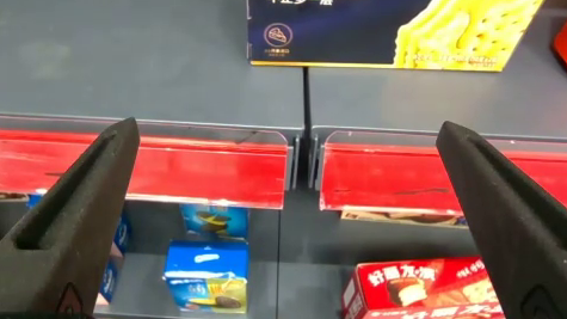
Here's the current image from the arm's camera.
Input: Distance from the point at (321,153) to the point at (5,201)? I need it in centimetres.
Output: 61cm.
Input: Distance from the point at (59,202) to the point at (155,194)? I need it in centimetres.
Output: 14cm.
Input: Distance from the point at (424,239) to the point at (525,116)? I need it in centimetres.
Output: 42cm.
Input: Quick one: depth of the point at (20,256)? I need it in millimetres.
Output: 70mm.
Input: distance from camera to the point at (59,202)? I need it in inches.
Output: 3in.
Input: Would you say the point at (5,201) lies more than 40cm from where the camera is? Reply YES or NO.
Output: YES.
